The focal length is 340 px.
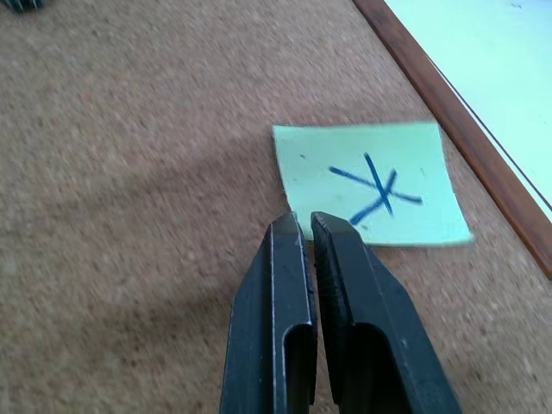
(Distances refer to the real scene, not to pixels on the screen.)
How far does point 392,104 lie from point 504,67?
84mm

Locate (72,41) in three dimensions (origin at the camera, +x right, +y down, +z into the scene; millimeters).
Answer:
(-80, -66, 135)

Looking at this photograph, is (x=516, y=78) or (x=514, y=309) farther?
(x=516, y=78)

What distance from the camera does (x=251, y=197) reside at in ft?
0.399

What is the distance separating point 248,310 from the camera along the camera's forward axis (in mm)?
62

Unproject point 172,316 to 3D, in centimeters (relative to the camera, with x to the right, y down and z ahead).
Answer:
(-2.9, 3.2, 9.9)

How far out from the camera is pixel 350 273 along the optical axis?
0.224 feet

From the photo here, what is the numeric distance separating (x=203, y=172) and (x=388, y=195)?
0.072 meters

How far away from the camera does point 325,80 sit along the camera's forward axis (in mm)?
157

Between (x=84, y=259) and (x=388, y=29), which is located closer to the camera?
(x=84, y=259)

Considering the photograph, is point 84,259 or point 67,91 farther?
point 67,91

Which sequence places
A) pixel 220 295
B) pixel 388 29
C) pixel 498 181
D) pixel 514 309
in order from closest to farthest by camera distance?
pixel 220 295
pixel 514 309
pixel 498 181
pixel 388 29

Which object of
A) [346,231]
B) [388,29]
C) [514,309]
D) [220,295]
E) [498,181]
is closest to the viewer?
[346,231]

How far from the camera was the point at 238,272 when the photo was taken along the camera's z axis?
0.357 feet

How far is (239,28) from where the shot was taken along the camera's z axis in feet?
0.522

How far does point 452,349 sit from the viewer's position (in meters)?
0.112

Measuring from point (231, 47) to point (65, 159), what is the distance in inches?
3.38

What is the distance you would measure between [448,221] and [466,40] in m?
0.121

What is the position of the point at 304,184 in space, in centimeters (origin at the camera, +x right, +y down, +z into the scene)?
(1.3, -0.8, 12.8)

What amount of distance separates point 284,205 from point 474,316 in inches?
3.11

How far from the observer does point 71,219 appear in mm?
105

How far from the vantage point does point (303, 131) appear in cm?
14.0

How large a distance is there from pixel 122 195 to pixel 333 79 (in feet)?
0.350
